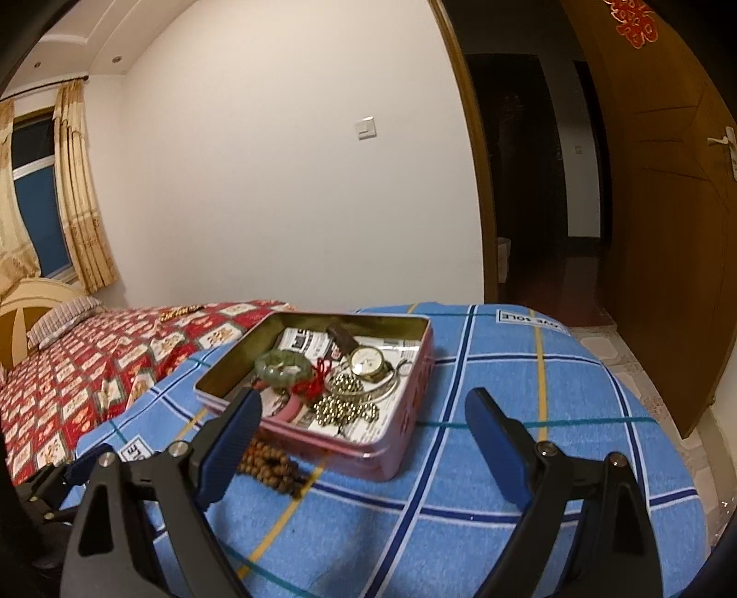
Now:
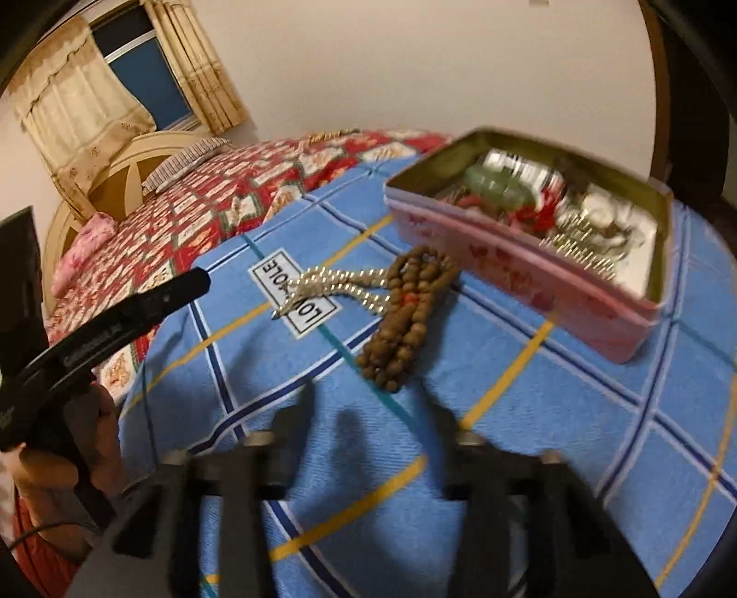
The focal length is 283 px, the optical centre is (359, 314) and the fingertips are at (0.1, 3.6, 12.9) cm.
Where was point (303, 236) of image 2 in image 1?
[152, 425]
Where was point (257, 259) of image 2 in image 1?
[122, 443]
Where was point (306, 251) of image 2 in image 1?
[156, 437]
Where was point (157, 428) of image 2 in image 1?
out of view
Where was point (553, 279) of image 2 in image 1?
[302, 443]
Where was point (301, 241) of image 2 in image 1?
[152, 429]
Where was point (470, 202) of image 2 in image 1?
[262, 384]
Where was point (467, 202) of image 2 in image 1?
[261, 384]
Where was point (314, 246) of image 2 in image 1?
[161, 433]
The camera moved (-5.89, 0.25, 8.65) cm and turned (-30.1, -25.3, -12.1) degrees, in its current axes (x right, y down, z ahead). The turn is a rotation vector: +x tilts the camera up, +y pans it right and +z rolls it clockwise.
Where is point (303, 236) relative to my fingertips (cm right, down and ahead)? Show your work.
Match in image 1: (152, 425)
Lens distortion: too large to triangulate
Depth by eye ≈ 25.1 cm
Right of the camera ≈ -5.2 cm
Down from the camera ≈ -7.2 cm
Offset = (right, down, depth) - fingertips = (-5.2, -7.2, 25.1) - (0.1, 3.6, 12.9) = (-5.3, -10.8, 12.2) cm
If I closed now, would that point be between the fingertips? no
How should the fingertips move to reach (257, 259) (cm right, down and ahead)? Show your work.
Match in image 1: (122, 443)
Lens distortion: too large to triangulate
Depth by eye ≈ 24.4 cm
Right of the camera ≈ -9.4 cm
Down from the camera ≈ -5.0 cm
Offset = (right, down, depth) - fingertips = (-9.4, -5.0, 24.4) - (0.1, 3.6, 12.9) = (-9.5, -8.6, 11.5) cm
If I closed now, would that point be between the fingertips? no
